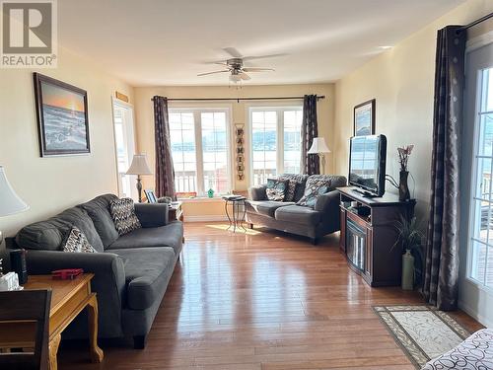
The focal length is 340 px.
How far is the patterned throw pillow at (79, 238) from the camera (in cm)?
267.2
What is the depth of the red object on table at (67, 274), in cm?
214.1
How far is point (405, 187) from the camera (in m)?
3.236
